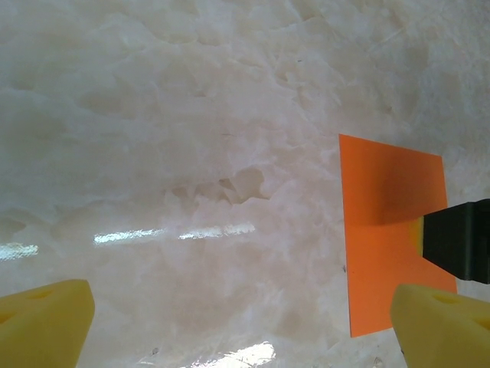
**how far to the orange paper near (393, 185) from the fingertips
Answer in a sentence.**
Measured at the fingertips, my distance to the orange paper near (393, 185) is 293 millimetres.

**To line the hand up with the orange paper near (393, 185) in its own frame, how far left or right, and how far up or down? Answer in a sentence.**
In gripper coordinates, pointing the fingers straight at the orange paper near (393, 185) calls for a shift of 167 millimetres right and 73 millimetres down.

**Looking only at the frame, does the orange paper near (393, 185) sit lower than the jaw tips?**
No.

